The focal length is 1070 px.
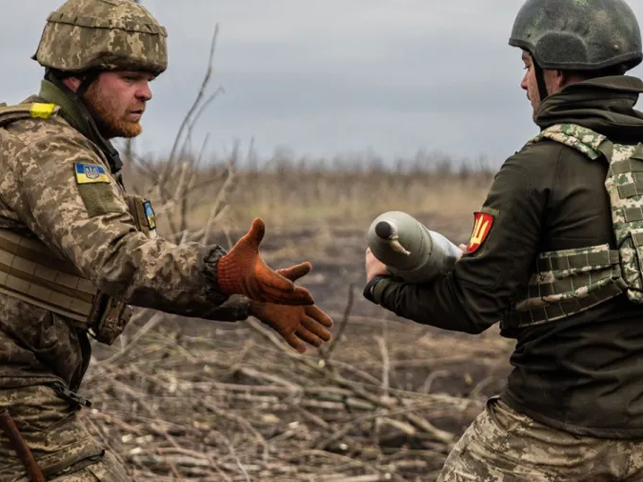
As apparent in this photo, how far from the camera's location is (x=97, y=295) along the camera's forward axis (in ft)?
12.3

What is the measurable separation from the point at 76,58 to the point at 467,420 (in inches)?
205

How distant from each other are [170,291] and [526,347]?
4.36ft

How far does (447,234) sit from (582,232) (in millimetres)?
16363

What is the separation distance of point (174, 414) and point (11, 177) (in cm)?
442

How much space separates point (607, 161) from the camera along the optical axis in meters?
3.64

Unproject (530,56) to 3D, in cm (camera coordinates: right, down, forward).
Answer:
(77, -68, 396)

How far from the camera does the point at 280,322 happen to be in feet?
11.6

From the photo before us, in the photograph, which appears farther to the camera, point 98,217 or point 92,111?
point 92,111

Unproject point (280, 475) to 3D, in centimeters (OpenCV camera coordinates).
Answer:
(-25, 145, 661)

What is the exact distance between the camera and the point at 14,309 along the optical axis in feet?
11.8

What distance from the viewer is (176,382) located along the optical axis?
26.9 feet

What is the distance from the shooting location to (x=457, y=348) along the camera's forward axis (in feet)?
36.4

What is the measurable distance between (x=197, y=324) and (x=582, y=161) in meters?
8.64

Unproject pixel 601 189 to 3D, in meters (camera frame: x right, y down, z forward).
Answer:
(0.94, -0.17, 3.63)

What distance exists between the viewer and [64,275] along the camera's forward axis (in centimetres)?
367

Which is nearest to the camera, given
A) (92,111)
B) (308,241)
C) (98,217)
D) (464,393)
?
(98,217)

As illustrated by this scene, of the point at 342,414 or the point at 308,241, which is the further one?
the point at 308,241

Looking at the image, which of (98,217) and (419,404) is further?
(419,404)

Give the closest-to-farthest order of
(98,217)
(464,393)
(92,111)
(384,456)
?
1. (98,217)
2. (92,111)
3. (384,456)
4. (464,393)

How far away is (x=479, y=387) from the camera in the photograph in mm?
8838

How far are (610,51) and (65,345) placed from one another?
2.18m

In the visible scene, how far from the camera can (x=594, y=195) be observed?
361 centimetres
